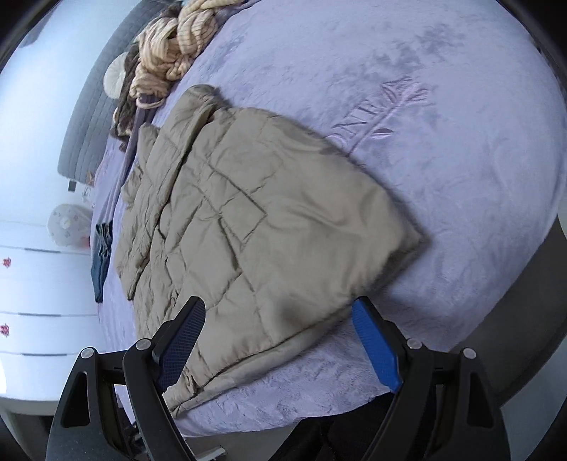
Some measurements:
<question>Which is at a greater distance from the camera, pixel (x=145, y=91) or pixel (x=285, y=181)?
A. pixel (x=285, y=181) B. pixel (x=145, y=91)</question>
<answer>B. pixel (x=145, y=91)</answer>
<question>Is pixel (x=413, y=336) farther from the camera than pixel (x=119, y=95), or is it the other way around?
A. pixel (x=413, y=336) B. pixel (x=119, y=95)</question>
<answer>B. pixel (x=119, y=95)</answer>
<question>Pixel (x=413, y=336) from pixel (x=285, y=181), distance?
A. 31.3cm B. 15.4cm</question>
<answer>B. 15.4cm</answer>
<question>Compute the depth of pixel (x=445, y=250) in camera coordinates.
A. 18.6cm B. 11.3cm</question>
<answer>B. 11.3cm</answer>
<question>Which is nearest the camera out of pixel (x=406, y=110) and pixel (x=292, y=59)?
A. pixel (x=406, y=110) B. pixel (x=292, y=59)</question>
<answer>A. pixel (x=406, y=110)</answer>
